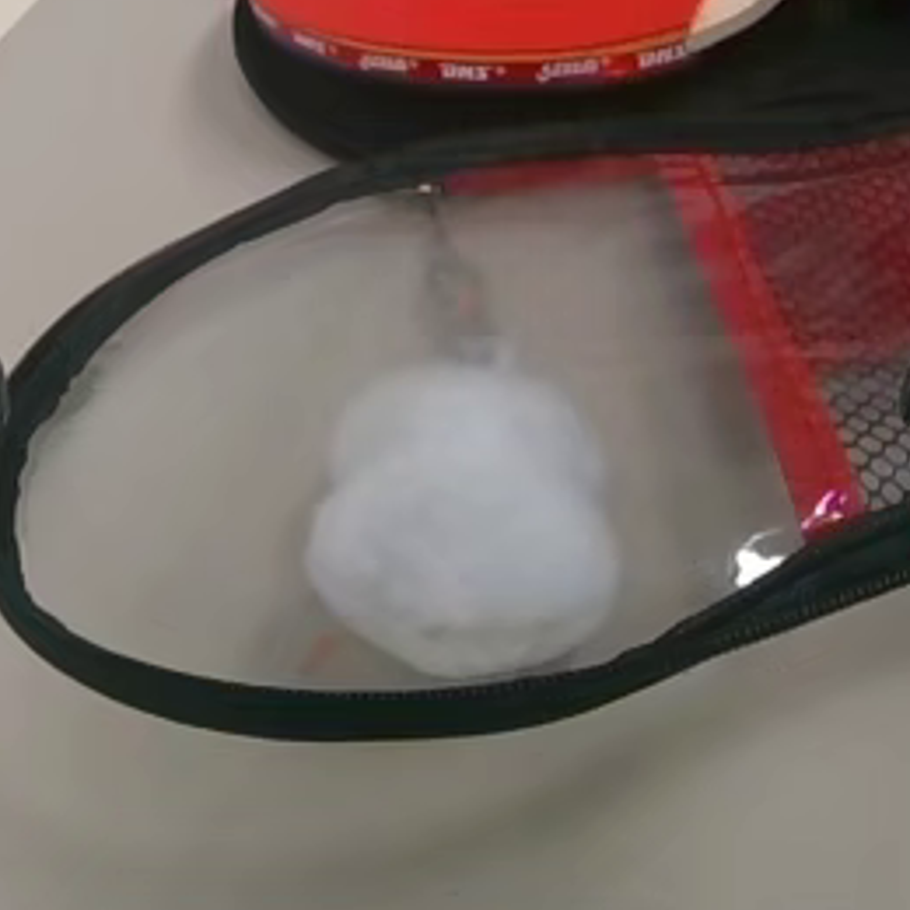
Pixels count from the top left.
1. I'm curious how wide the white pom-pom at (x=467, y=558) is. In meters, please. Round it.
About 0.05 meters
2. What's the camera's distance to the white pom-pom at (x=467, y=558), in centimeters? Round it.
About 24 centimeters
